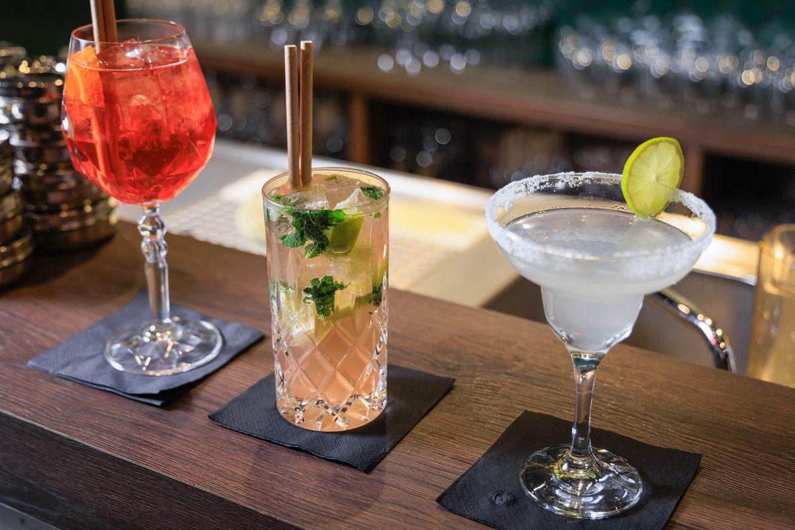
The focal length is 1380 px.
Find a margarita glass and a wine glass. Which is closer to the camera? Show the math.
Margarita glass: at (591, 304), depth ~ 70.9 cm
Wine glass: at (142, 164), depth ~ 83.8 cm
Compare the depths: 70.9 < 83.8
Closer to the camera: margarita glass
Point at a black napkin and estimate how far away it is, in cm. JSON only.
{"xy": [342, 443], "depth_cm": 77.6}
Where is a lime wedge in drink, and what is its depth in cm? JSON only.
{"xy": [652, 175], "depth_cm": 72.4}
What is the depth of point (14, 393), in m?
0.834
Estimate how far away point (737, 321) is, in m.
1.176
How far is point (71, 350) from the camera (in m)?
0.881
